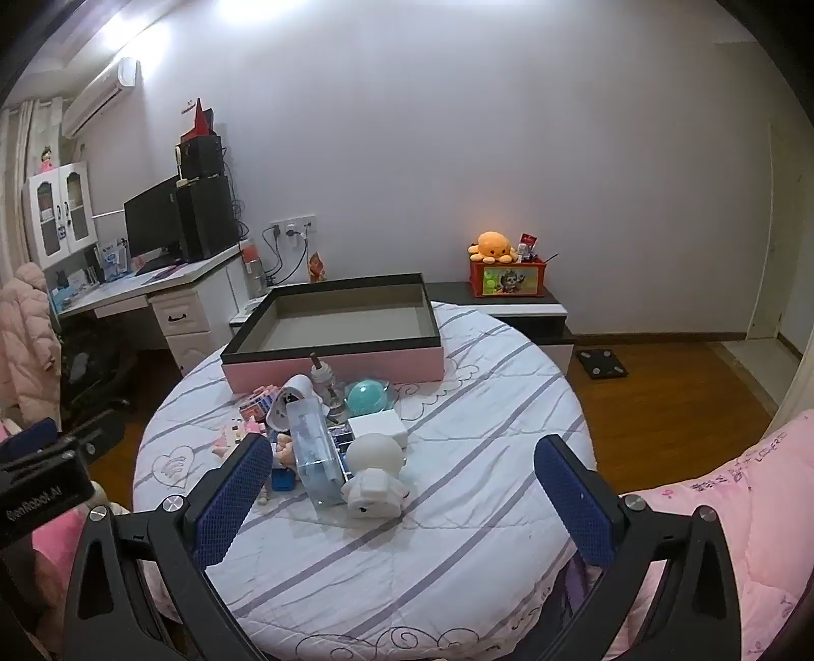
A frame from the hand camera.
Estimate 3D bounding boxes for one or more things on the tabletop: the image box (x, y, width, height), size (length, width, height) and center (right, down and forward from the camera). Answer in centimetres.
1. clear plastic case: [286, 398, 60, 108], [7.9, 3.4, 5.5], [-7.6, 10.6, 24.5] cm

